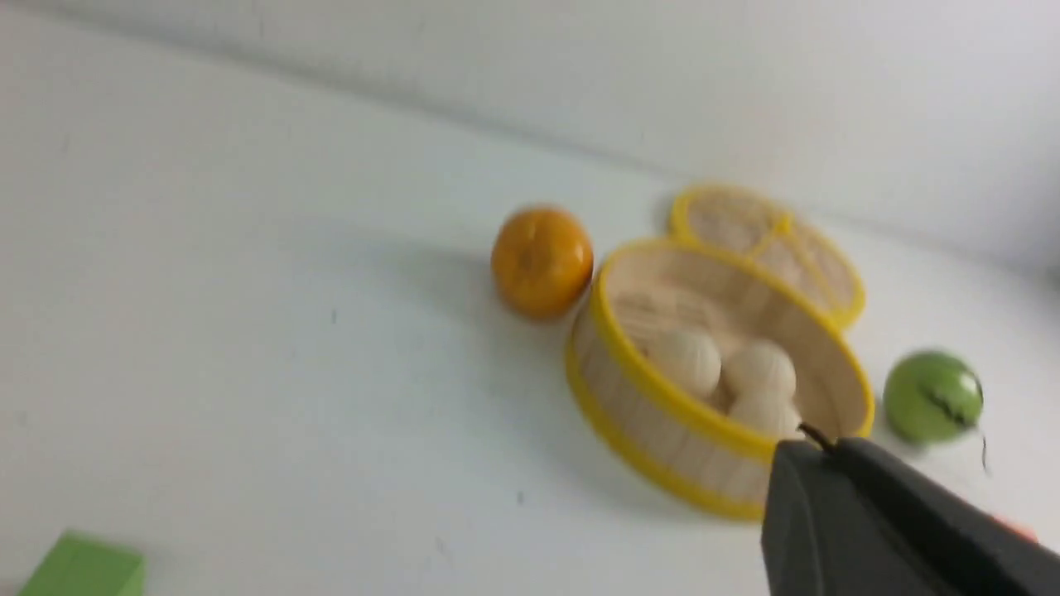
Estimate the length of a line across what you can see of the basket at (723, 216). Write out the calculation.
Actual size ≈ 22.3 cm
Opposite edges: (681, 194), (864, 297)
Apparent size = √((864 - 681)² + (297 - 194)²) = 210 px
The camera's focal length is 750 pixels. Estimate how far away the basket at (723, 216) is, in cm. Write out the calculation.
Distance from the camera = focal length × actual size / apparent size = 750 × 22.3 / 210 = 79.6 cm
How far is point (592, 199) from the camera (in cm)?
80.1
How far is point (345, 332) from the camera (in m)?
0.520
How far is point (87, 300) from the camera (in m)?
0.465
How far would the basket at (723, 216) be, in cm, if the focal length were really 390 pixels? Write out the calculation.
Distance from the camera = focal length × actual size / apparent size = 390 × 22.3 / 210 = 41.4 cm
